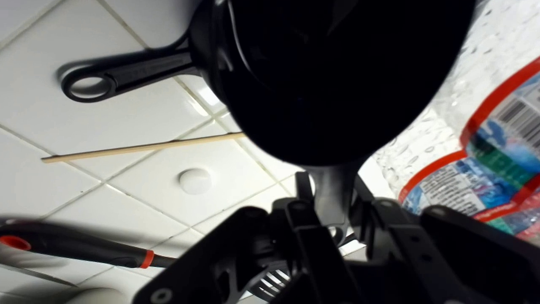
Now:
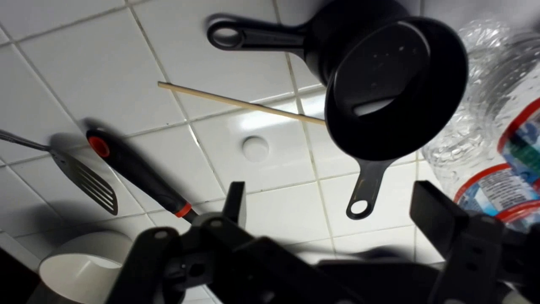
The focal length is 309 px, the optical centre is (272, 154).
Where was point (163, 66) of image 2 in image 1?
[38, 143]
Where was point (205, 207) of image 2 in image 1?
[172, 242]
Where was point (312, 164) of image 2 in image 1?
[266, 172]
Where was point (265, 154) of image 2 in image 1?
[209, 181]
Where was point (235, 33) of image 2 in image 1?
[99, 79]
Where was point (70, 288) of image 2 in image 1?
out of view
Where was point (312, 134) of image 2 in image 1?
[251, 146]
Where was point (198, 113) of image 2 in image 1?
[110, 170]
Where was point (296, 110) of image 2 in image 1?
[222, 131]
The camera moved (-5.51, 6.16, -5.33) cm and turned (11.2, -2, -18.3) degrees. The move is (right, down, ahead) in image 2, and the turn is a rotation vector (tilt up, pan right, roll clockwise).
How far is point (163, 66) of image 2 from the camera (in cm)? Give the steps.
Match in image 1: (38, 143)
Lens distortion: small
Without the rotation = (38, 143) rotated by (-11.2, 2, 18.3) degrees = (62, 133)
Disparity in x = 62 - 163 = -101 px
Pixels from centre = 62 - 272 = -210 px
Depth = (focal length * move right - pixels from centre * move ahead) / disparity = (309 * (-5.51) - (-210) * (-5.33)) / (-101) = (-1702.59 - 1119.3) / (-101) = -2821.89 / (-101) = 27.9 cm
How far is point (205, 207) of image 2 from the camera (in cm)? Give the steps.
Match in image 1: (172, 242)
Lens distortion: small
Without the rotation = (172, 242) rotated by (-11.2, 2, 18.3) degrees = (144, 272)
Disparity in y = 272 - 207 = 65 px
Pixels from centre = 272 - 154 = 118 px
Depth = (focal length * move down - pixels from centre * move ahead) / disparity = (309 * 6.16 - 118 * (-5.33)) / 65 = (1903.44 - (-628.94)) / 65 = 2532.38 / 65 = 39.0 cm
